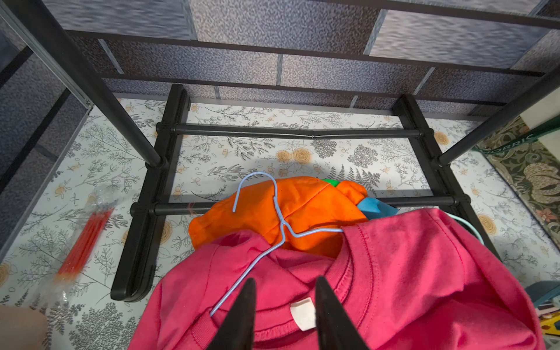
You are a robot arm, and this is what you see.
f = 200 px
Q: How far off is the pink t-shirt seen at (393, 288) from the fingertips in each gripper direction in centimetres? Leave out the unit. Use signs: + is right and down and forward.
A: 11.4, 10.1, 6.8
